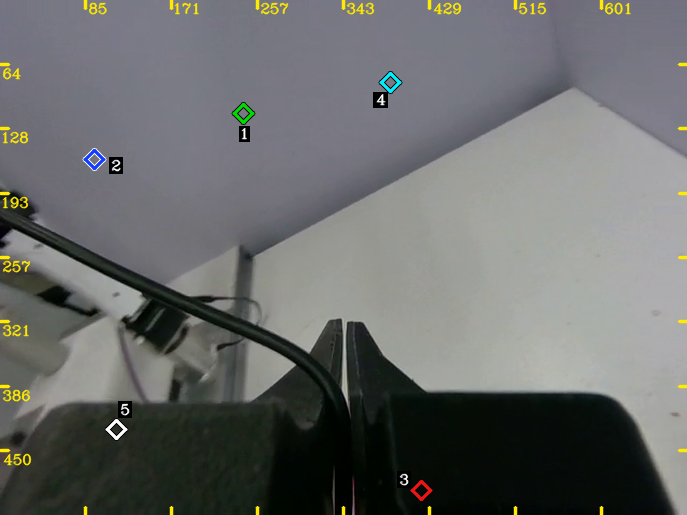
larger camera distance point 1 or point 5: Point 1
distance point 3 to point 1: 31.6in
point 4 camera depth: 29.5in
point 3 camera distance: 1.2in
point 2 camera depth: 30.6in
